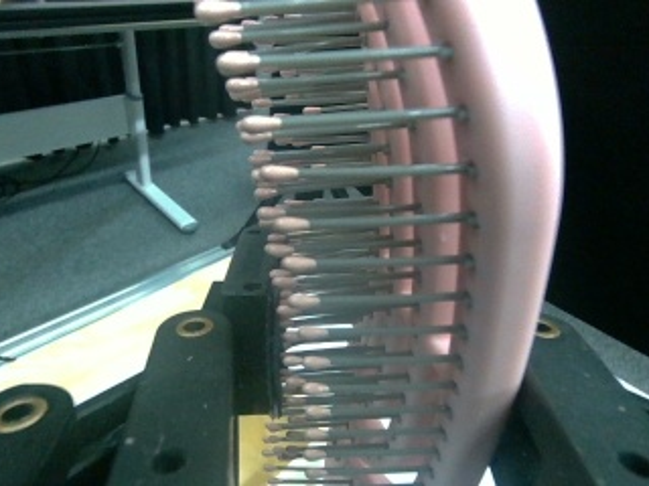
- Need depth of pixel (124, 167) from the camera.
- 1.93 metres.
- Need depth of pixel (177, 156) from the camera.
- 2.06 metres.
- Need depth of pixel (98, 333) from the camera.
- 0.44 metres.
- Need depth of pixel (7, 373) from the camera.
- 0.39 metres.
